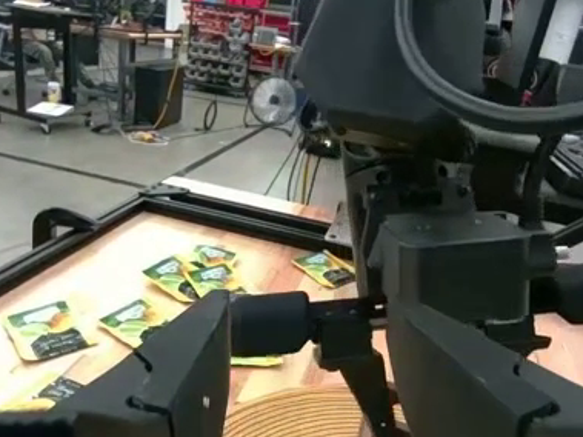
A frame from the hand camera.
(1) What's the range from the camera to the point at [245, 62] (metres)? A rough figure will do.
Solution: about 5.60 metres
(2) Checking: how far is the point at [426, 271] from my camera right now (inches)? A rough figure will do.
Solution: about 7 inches
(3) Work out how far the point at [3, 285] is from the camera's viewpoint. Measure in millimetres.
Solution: about 498 millimetres
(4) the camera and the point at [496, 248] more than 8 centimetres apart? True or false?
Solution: true
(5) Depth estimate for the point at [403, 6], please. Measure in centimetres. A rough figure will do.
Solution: about 17 centimetres
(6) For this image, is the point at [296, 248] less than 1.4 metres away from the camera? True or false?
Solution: true
